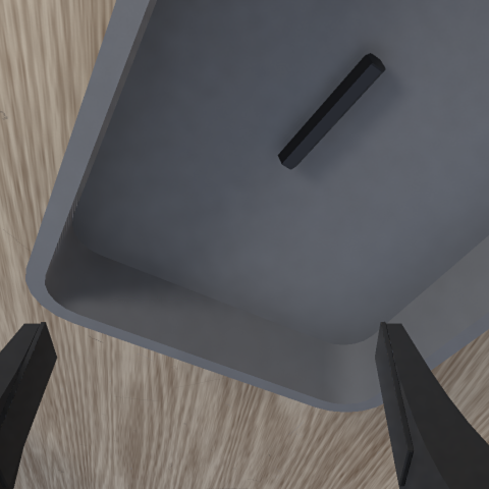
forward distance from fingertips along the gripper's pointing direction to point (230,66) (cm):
13
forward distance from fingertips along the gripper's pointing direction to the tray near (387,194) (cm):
13
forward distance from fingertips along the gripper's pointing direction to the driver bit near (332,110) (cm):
12
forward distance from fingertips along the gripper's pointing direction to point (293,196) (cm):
13
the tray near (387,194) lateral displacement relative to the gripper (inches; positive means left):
-2
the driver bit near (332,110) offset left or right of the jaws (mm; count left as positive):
-33
